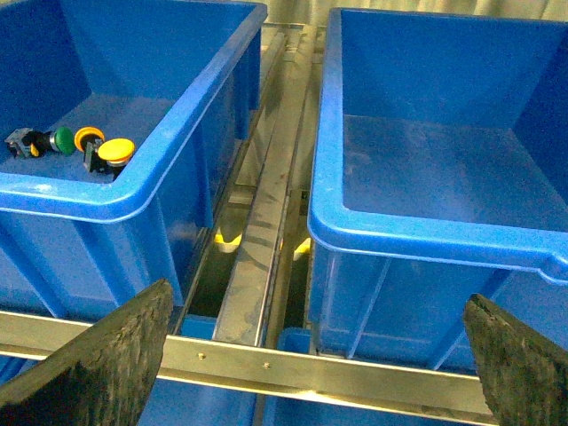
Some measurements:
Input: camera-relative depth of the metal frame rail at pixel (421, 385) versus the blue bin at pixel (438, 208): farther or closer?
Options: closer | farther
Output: closer
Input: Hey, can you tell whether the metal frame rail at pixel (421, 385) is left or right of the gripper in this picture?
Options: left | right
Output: right
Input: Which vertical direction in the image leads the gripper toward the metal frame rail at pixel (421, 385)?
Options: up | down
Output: down
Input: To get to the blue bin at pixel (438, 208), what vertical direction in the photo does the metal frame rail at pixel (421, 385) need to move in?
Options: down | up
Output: up
